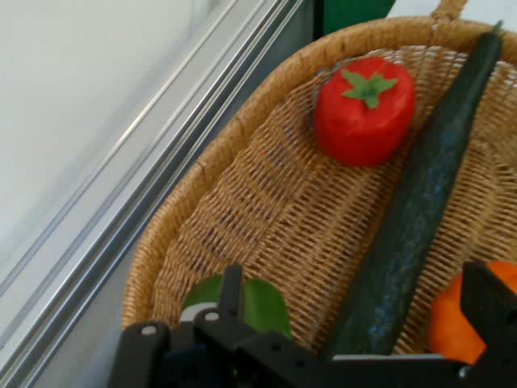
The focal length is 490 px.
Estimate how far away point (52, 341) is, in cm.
40.0
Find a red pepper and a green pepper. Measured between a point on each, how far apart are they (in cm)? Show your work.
Red pepper: at (363, 109), depth ~ 33.0 cm
Green pepper: at (262, 305), depth ~ 27.8 cm
Difference in the image plane ~ 13.9 cm
Depth difference = 33.0 - 27.8 = 5.2 cm
Straight-line distance = sqrt(difference in the image plane**2 + depth difference**2) = sqrt(13.9**2 + 5.2**2) = 14.8 cm
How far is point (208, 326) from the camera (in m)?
0.125
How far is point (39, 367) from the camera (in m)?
0.393
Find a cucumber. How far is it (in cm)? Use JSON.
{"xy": [420, 209], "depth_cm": 31.0}
